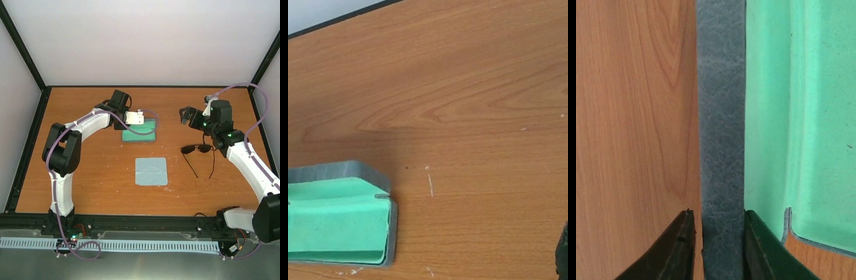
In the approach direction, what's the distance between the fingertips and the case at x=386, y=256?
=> Close to 153 millimeters.
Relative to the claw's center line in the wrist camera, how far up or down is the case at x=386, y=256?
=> Go 196 millimeters down.
